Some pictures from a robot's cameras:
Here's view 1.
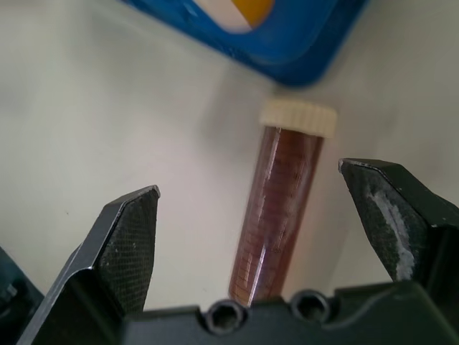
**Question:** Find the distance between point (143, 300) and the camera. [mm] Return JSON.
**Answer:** {"value_mm": 79}

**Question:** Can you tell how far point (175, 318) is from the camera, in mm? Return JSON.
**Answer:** {"value_mm": 54}

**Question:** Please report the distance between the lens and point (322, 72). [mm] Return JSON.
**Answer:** {"value_mm": 135}

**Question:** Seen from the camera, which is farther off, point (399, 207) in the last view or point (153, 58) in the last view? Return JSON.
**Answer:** {"value": "point (153, 58) in the last view"}

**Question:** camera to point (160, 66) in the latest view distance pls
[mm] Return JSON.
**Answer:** {"value_mm": 182}

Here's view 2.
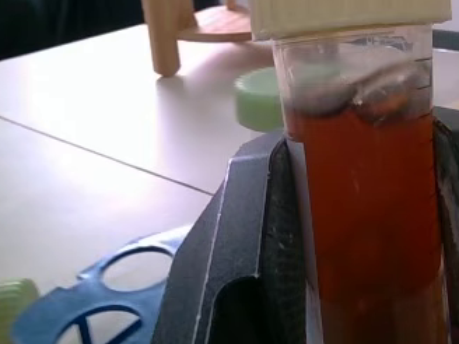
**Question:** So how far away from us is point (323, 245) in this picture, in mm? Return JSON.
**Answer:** {"value_mm": 88}

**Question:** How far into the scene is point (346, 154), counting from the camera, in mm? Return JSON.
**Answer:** {"value_mm": 81}

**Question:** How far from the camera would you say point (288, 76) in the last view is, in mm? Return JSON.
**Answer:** {"value_mm": 84}

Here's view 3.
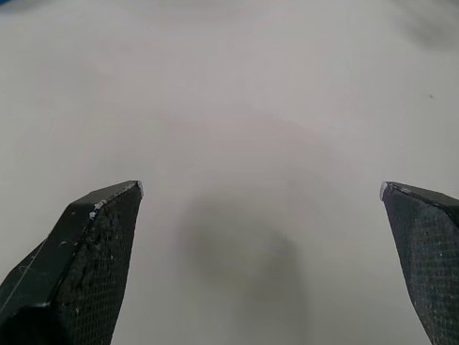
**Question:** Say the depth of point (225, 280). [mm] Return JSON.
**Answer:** {"value_mm": 110}

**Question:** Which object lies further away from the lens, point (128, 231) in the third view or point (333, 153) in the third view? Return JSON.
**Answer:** {"value": "point (333, 153) in the third view"}

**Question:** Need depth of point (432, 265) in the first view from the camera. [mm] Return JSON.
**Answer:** {"value_mm": 61}

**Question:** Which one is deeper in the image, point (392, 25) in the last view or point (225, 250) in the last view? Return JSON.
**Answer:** {"value": "point (392, 25) in the last view"}

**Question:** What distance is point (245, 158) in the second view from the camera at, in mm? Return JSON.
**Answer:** {"value_mm": 87}

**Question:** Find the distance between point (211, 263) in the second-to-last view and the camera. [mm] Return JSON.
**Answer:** {"value_mm": 69}

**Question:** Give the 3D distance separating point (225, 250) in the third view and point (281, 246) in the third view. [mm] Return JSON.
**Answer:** {"value_mm": 19}

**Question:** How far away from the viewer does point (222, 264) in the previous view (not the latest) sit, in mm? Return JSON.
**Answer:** {"value_mm": 68}

